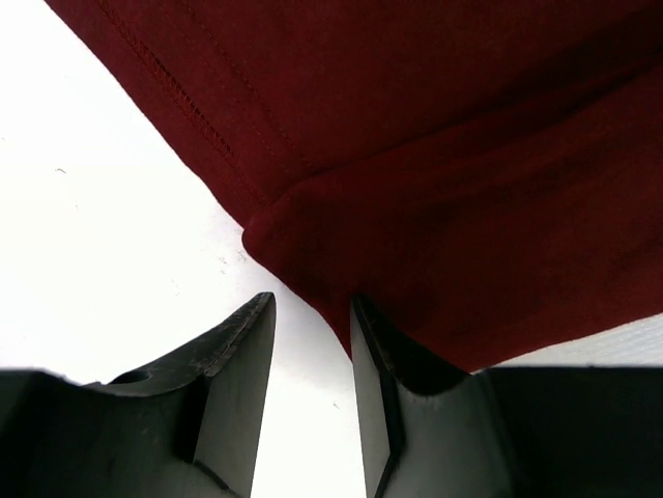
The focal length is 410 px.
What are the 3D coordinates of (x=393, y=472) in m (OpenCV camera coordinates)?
(0.011, 0.037, 0.068)

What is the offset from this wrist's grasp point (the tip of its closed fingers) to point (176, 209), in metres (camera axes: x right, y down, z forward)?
(-0.053, -0.035, 0.007)

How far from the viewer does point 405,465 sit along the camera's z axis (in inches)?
2.38

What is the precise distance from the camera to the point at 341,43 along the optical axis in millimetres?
109

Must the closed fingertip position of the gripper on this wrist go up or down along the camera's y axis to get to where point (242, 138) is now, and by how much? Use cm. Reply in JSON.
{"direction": "up", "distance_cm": 5.5}

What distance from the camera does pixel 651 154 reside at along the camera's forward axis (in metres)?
0.10

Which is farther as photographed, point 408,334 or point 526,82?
point 408,334

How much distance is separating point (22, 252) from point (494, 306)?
8.51 inches

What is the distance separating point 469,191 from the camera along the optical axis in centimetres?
11.5

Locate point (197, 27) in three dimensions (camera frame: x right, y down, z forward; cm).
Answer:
(-3.9, -6.8, 12.0)

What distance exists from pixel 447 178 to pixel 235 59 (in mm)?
72

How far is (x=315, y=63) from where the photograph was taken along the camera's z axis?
11.4cm

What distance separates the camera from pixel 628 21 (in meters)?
0.09

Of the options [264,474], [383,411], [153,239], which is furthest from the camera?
[264,474]

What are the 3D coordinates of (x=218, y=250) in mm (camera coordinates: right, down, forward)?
(-43, -2, 160)

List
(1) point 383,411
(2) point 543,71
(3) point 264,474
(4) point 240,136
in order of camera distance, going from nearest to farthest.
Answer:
(1) point 383,411 → (2) point 543,71 → (4) point 240,136 → (3) point 264,474

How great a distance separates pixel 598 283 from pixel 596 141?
1.71 inches

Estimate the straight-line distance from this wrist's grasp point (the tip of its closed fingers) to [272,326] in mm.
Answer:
18

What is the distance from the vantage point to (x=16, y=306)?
22.1 cm

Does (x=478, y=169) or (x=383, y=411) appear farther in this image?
(x=478, y=169)

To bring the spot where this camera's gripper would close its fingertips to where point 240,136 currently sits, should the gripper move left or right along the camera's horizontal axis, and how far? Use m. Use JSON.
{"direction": "left", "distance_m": 0.023}

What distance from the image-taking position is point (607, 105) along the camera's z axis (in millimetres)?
97

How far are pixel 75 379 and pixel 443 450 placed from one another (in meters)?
0.26

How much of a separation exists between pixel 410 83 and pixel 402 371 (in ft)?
0.25

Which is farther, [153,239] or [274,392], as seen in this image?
[274,392]

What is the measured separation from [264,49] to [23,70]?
0.10m

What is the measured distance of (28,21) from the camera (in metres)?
0.14
